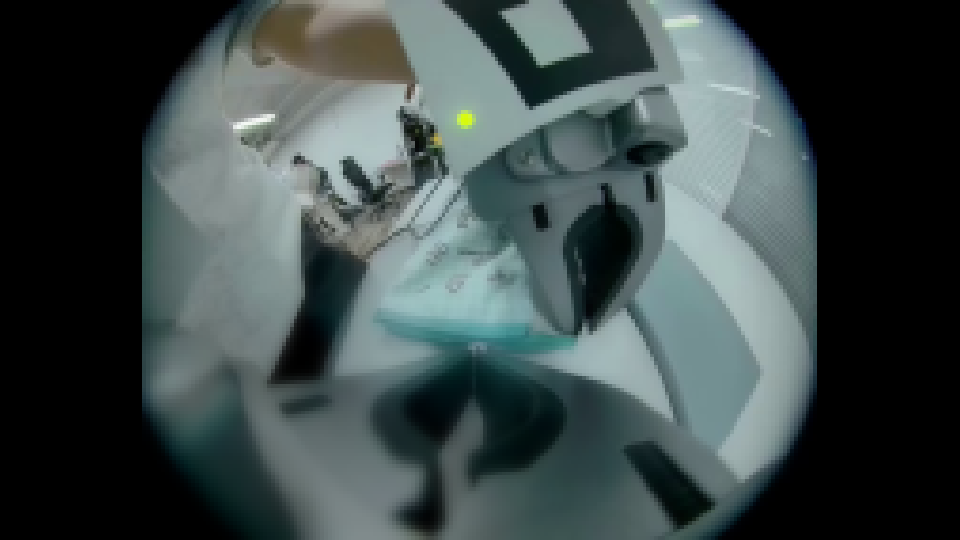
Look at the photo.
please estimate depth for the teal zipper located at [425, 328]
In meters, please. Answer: roughly 0.121 m
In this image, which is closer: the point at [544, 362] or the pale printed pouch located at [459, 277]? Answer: the point at [544, 362]
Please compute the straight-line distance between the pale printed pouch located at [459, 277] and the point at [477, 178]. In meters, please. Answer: roughly 0.084 m
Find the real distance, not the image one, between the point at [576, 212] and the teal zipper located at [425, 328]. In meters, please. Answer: roughly 0.134 m
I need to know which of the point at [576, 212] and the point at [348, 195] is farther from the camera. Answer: the point at [348, 195]
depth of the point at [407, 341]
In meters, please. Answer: roughly 0.133 m
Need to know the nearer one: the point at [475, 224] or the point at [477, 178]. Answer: the point at [477, 178]
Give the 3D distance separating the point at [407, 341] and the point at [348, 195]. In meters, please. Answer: roughly 3.662 m
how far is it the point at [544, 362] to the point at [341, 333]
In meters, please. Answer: roughly 0.216 m
